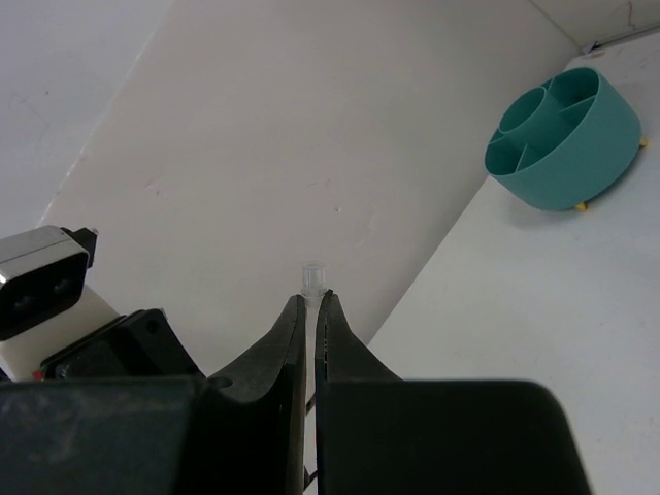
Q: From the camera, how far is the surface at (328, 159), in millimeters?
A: about 659 millimeters
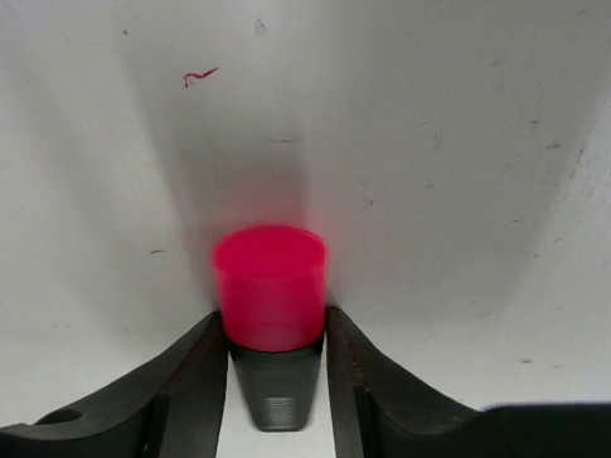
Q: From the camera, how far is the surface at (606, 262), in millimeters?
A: about 135 millimeters
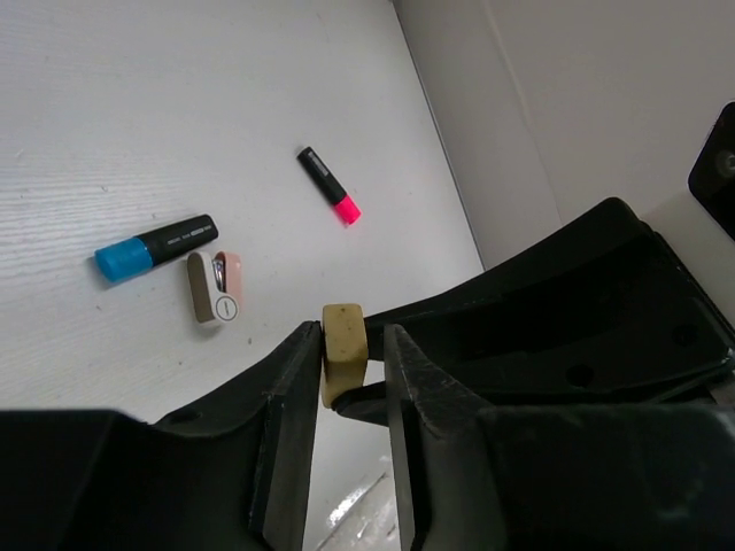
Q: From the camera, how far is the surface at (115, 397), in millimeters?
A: about 315 millimeters
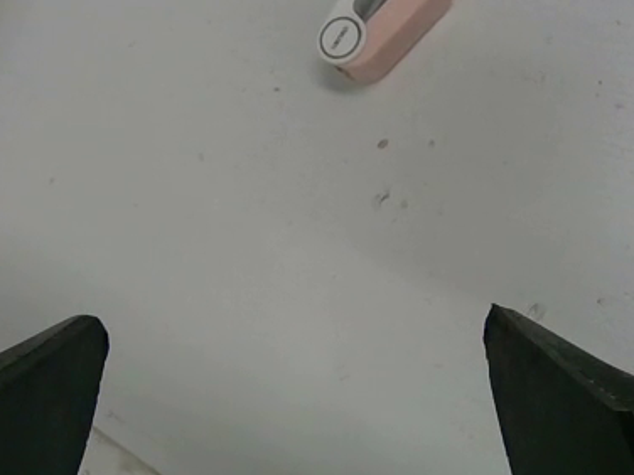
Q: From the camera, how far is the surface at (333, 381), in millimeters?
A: about 321 millimeters
